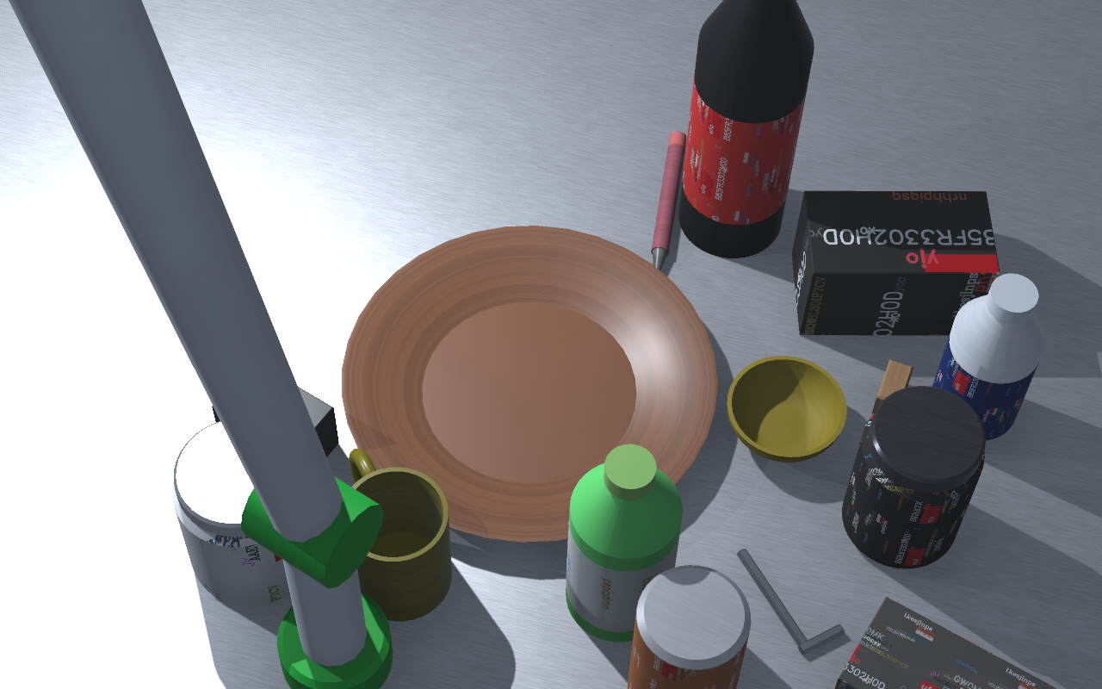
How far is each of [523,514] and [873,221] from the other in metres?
0.32

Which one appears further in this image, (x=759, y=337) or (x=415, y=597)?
(x=759, y=337)

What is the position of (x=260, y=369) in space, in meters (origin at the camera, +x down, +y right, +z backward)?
(0.011, -0.131, -0.870)

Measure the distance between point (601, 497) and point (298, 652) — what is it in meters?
0.22

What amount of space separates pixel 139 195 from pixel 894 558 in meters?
0.67

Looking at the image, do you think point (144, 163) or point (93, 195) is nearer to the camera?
point (144, 163)

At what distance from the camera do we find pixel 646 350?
4.409 ft

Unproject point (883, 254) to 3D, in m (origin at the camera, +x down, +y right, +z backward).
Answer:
(-0.061, 0.226, -1.310)

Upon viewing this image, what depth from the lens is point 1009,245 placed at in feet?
4.63

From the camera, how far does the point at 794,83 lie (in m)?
1.25

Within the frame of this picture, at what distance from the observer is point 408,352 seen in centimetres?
133.9

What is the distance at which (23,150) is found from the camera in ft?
4.74

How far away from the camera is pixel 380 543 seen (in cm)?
126.1

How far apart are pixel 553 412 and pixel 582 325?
7.4 cm

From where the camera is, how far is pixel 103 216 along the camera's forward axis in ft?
4.63

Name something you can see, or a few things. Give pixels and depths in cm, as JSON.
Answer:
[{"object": "jar", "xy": [913, 476], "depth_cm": 116.9}, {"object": "hex key", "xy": [783, 612], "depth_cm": 123.5}]

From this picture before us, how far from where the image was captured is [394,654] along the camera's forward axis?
122.2 centimetres
